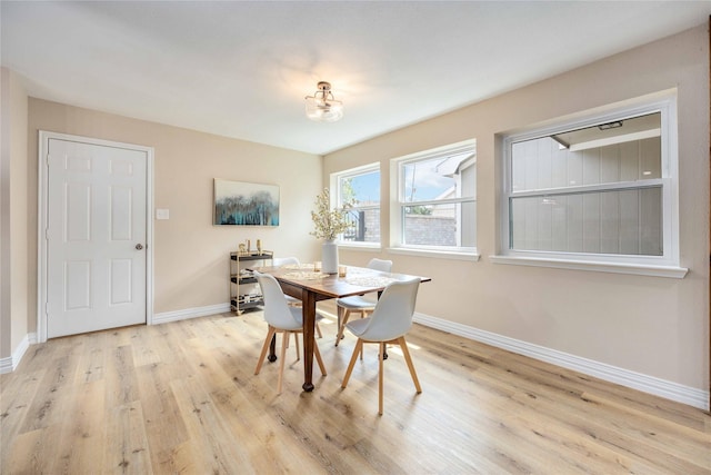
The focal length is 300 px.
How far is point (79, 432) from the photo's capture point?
1.71 m

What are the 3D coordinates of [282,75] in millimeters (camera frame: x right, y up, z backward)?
(-594, 1323, -2465)

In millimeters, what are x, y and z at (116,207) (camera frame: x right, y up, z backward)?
(-2691, 337, -3396)

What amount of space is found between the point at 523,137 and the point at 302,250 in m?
3.44

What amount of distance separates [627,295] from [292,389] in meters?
2.52

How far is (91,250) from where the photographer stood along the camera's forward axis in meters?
3.28

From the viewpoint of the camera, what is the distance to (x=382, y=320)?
1.93 m

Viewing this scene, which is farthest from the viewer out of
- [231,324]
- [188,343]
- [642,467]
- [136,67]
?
[231,324]

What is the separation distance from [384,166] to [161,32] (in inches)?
107

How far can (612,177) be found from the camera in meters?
2.37

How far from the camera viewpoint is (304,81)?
101 inches

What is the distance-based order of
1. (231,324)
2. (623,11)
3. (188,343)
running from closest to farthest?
(623,11), (188,343), (231,324)

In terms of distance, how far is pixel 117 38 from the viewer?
6.63 ft

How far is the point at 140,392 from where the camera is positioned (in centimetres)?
213

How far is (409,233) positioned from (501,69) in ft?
6.91

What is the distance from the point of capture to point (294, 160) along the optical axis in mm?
4848

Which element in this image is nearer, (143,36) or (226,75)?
(143,36)

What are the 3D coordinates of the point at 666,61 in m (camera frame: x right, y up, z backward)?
(2.09, 1.18, -2.04)

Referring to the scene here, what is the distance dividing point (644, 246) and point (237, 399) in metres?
3.11

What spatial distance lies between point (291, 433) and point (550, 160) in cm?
296

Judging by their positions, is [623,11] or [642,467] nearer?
[642,467]

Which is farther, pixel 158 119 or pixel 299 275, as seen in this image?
pixel 158 119

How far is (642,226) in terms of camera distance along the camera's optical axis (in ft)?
7.34
